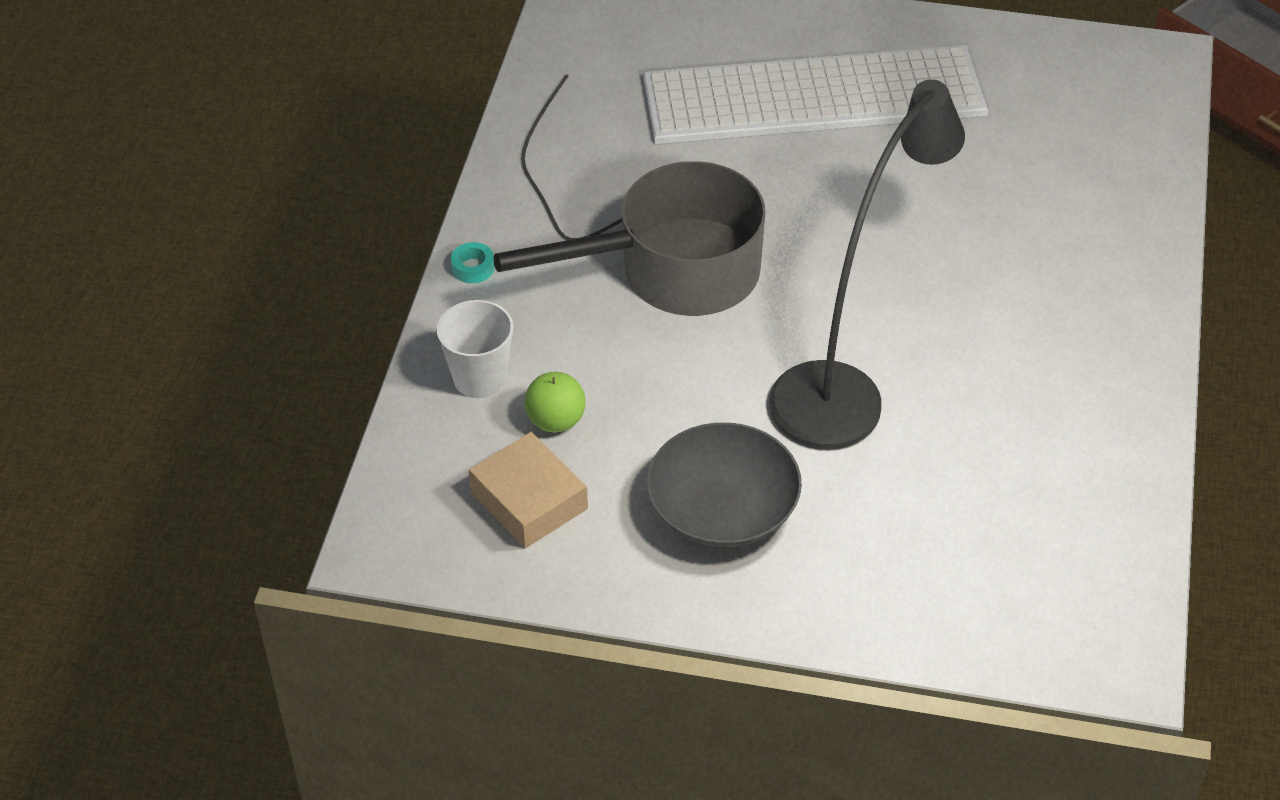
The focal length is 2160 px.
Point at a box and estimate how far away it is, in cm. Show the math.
Position in the image: (528, 489)
Opposite edges: (494, 454), (562, 524)
Size in pixels = √((562 − 494)² + (524 − 454)²) = 98 px
True size ≈ 10.9 cm
Distance = focal length × true size ÷ size in pixels = 2160 × 10.9 ÷ 98 = 240.2 cm
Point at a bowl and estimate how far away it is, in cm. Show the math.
Position in the image: (724, 484)
Opposite edges: (647, 484), (801, 484)
Size in pixels = 801 − 647 = 154 px
True size ≈ 16.8 cm
Distance = focal length × true size ÷ size in pixels = 2160 × 16.8 ÷ 154 = 235.6 cm
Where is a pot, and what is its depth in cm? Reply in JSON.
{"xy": [677, 228], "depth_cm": 266.2}
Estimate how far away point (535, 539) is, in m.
2.35
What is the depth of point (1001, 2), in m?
4.40
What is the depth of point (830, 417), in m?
2.44
